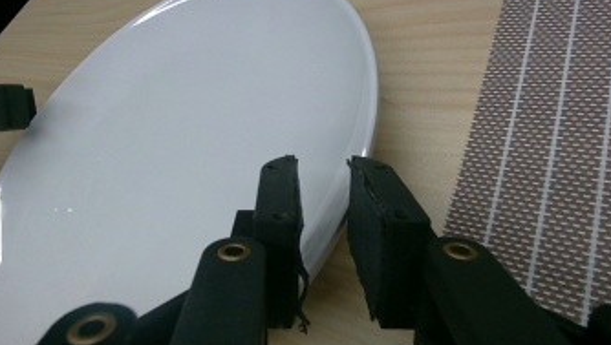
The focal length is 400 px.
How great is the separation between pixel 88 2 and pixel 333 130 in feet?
1.083

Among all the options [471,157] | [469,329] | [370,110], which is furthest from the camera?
[471,157]

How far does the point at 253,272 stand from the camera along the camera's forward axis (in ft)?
0.205

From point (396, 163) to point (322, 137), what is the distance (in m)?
0.029

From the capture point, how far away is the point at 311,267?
9.6 centimetres

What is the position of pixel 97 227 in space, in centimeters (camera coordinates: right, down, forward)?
(-10.0, 2.6, 18.7)

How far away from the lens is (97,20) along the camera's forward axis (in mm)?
326

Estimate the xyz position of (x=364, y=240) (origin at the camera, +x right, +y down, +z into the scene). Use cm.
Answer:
(1.2, 1.4, 8.5)

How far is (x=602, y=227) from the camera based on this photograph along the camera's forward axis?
112 mm

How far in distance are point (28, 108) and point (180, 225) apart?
0.380ft

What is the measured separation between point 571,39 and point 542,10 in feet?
0.061

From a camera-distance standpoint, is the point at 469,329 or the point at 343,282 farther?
the point at 343,282

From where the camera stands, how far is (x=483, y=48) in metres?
0.157

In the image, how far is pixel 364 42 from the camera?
0.438 feet

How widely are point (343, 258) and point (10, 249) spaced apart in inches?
6.35

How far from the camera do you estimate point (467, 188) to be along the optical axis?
13.2 cm

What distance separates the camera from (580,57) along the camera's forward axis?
13.9cm

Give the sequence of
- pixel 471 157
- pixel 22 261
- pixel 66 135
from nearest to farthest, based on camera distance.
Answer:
1. pixel 471 157
2. pixel 22 261
3. pixel 66 135

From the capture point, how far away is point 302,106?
0.168 m

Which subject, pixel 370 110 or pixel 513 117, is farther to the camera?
pixel 513 117

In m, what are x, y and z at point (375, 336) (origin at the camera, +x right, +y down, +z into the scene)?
(0.021, 0.049, 0.121)

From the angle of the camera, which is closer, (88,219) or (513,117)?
(513,117)
